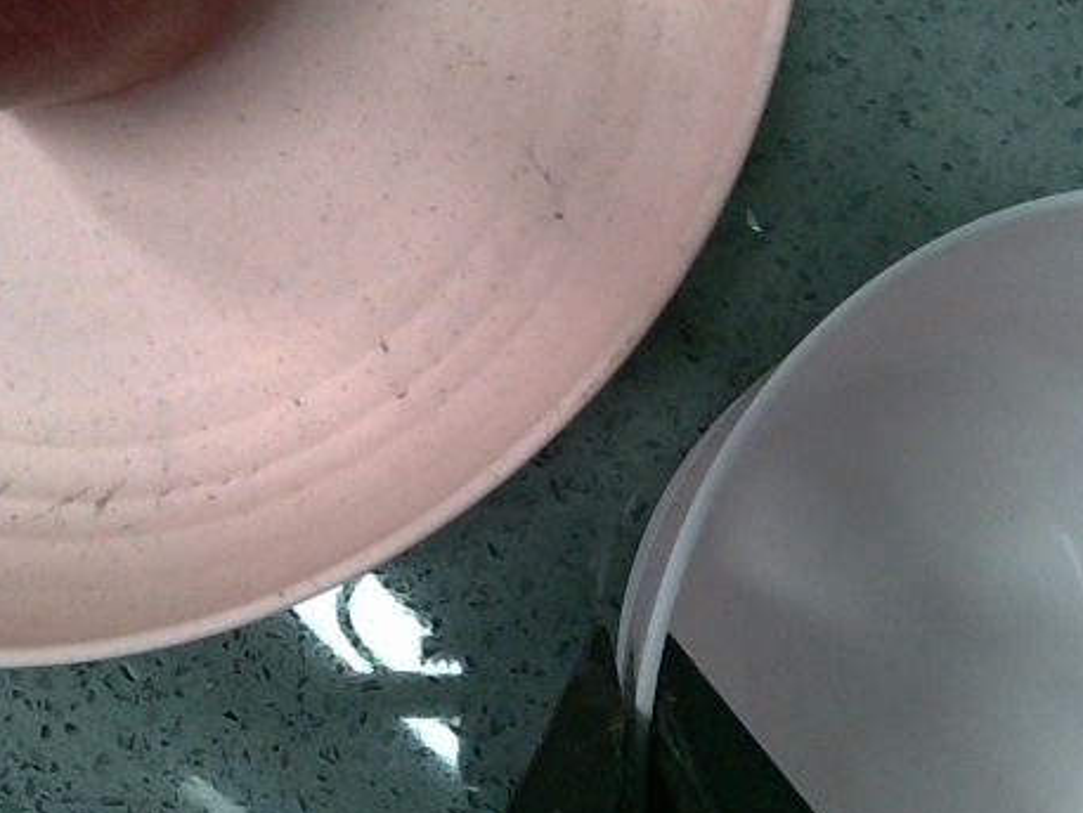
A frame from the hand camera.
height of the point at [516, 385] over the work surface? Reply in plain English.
It's 0.018 m up.
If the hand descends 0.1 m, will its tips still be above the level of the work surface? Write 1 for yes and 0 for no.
0
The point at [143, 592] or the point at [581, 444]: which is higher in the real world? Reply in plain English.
It's the point at [143, 592].
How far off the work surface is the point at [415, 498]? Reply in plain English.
It's 0.022 m up.
